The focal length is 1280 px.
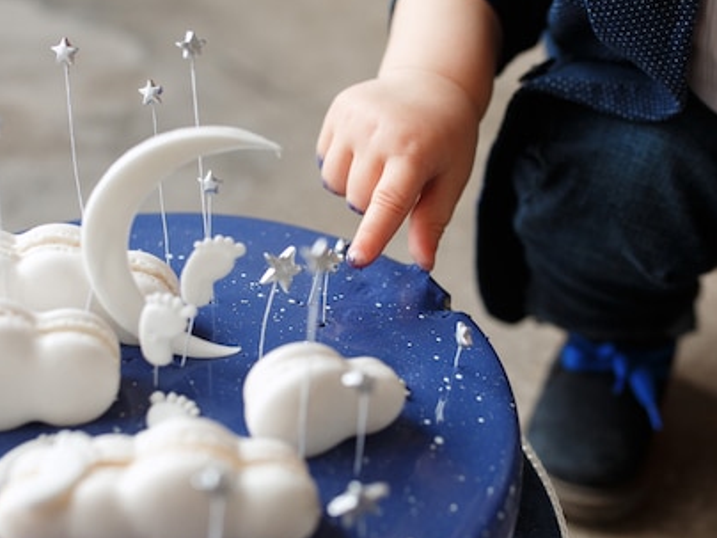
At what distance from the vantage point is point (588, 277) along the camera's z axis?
0.87 m

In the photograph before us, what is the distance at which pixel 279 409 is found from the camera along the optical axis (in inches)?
20.3

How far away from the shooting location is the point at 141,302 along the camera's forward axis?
0.57m

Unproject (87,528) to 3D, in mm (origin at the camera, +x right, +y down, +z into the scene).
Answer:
(-99, 94, 465)

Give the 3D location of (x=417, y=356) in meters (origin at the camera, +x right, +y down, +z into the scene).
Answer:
(0.03, 0.04, 0.60)

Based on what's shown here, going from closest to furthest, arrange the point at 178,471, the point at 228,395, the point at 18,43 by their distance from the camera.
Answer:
the point at 178,471 < the point at 228,395 < the point at 18,43

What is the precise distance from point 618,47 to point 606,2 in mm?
34

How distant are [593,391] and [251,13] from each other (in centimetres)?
77

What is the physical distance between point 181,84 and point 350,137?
0.70 metres

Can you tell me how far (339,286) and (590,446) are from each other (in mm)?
329

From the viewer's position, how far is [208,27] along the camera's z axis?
1486 millimetres

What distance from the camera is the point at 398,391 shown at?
21.4 inches

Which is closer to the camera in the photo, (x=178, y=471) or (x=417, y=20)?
(x=178, y=471)

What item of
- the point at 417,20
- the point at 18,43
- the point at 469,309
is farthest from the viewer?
the point at 18,43

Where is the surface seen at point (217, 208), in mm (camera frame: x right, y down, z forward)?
(-128, -55, 1164)

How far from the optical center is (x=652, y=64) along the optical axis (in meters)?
0.77

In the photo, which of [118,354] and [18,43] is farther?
[18,43]

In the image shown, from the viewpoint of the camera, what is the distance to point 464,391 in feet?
1.89

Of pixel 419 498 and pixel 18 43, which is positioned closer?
pixel 419 498

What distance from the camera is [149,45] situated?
1437 millimetres

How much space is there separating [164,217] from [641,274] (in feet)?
1.09

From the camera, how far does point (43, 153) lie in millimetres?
1249

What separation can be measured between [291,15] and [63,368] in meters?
1.07
